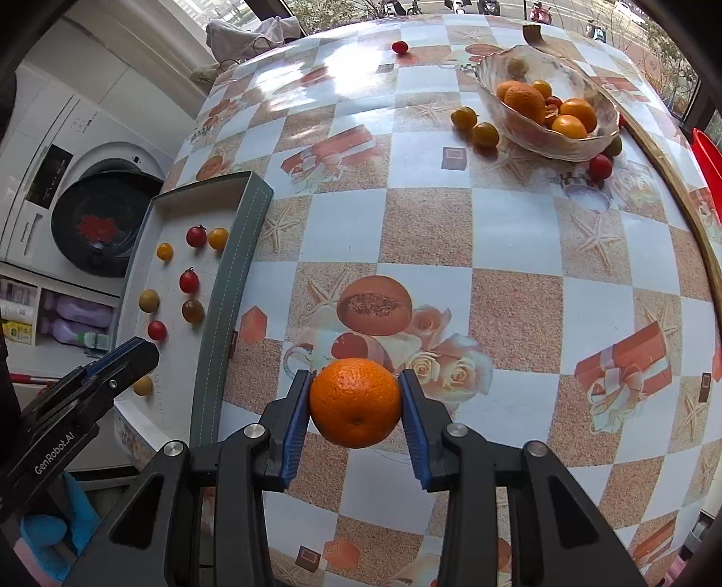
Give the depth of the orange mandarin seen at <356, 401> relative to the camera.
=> 9.3 centimeters.
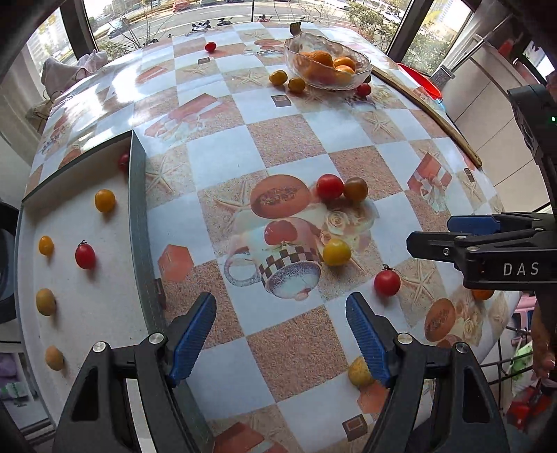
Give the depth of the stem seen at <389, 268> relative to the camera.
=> 16.2 centimeters.
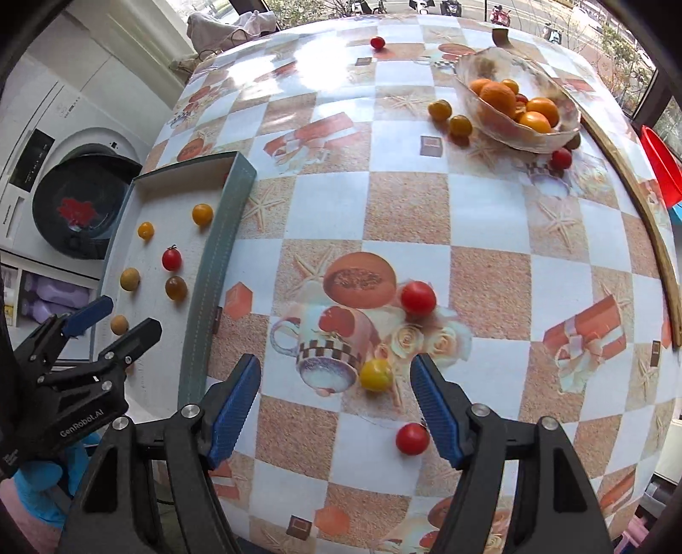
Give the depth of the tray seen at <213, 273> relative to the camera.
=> 20.6 centimeters.
